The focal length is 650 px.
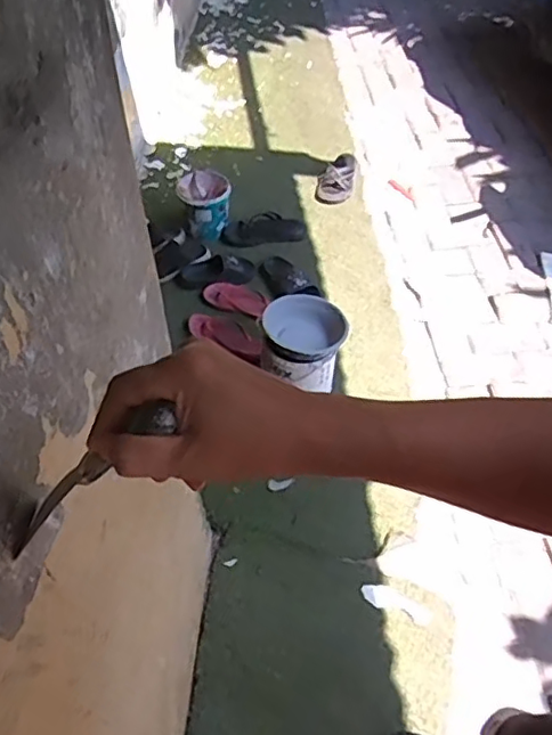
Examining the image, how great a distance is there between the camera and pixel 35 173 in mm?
456

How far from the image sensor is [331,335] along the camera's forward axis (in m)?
1.674

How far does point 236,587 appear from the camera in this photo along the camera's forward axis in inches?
56.64

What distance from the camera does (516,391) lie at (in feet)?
6.212

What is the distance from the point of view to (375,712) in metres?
1.337

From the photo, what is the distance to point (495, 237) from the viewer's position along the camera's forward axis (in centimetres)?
225.8

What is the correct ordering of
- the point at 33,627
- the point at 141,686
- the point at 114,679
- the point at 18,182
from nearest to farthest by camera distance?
1. the point at 18,182
2. the point at 33,627
3. the point at 114,679
4. the point at 141,686

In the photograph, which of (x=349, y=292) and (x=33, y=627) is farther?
(x=349, y=292)

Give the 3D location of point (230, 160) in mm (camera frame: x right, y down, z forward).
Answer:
(-179, -814, 2487)

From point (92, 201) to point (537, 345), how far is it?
1704 millimetres

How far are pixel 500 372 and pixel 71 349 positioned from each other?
1591 millimetres

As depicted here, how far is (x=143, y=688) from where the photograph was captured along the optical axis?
36.36 inches

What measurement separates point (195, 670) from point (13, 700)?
0.930 meters

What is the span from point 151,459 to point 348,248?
1909mm

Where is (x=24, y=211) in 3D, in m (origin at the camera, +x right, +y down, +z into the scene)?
(-0.178, -0.111, 0.440)

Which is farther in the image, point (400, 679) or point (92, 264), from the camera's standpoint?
point (400, 679)

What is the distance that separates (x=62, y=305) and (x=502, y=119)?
258.6 centimetres

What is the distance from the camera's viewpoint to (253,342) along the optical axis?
1873 mm

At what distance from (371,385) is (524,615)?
65.3cm

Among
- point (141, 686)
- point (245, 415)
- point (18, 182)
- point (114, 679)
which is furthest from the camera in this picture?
point (141, 686)

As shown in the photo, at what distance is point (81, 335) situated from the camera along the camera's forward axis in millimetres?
559

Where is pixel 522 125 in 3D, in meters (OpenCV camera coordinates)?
(0.965, -0.957, 2.587)
